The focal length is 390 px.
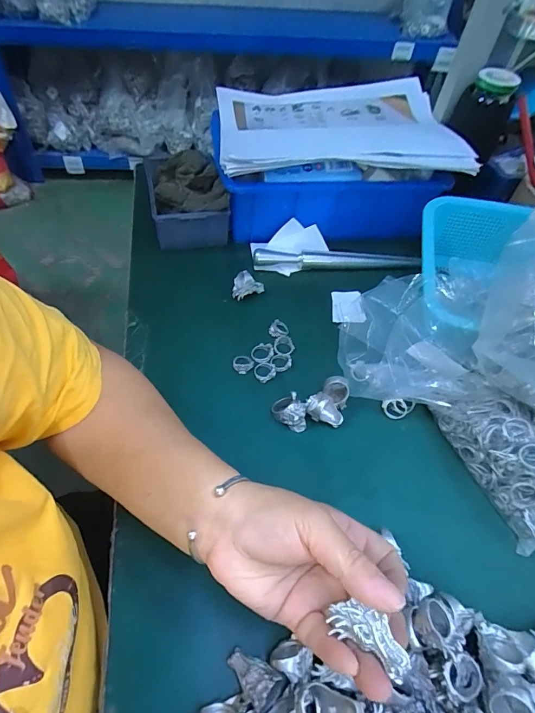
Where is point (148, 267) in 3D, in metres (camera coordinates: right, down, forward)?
(-0.157, -0.112, 0.516)

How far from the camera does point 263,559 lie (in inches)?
8.24

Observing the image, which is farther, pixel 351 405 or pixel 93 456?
pixel 351 405

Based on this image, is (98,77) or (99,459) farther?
(98,77)

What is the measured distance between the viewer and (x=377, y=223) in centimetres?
57.1

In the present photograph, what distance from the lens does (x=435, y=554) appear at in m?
0.323

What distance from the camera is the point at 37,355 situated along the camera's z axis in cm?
22.3

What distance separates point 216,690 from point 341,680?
8.3cm

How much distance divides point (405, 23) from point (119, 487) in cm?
201.1

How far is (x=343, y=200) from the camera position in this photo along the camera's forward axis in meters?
0.538

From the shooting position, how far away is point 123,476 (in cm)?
25.7

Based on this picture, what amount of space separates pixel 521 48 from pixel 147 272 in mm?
1718

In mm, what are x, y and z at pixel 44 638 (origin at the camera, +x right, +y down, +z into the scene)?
(-120, 151, 191)

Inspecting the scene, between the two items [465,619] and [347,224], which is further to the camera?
[347,224]

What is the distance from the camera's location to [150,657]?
25.1 centimetres

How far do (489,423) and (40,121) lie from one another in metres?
2.674

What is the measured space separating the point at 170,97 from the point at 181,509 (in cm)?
237.7

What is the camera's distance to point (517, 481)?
329 millimetres

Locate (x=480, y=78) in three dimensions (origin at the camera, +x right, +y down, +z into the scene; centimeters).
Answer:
(24.8, -32.2, 51.1)

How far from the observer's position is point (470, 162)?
1.620 feet

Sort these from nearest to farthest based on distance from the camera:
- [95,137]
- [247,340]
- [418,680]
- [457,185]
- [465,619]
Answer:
1. [418,680]
2. [465,619]
3. [247,340]
4. [457,185]
5. [95,137]

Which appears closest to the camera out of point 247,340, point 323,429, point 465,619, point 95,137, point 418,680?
point 418,680

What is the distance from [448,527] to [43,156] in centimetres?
262.8
